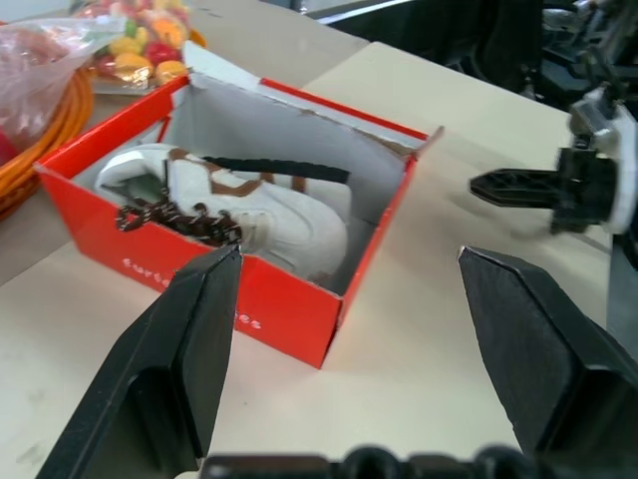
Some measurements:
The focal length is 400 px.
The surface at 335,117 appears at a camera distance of 27 cm.
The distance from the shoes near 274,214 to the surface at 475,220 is 19 cm.
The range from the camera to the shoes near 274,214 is 22 cm.
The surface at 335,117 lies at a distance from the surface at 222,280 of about 21 cm.
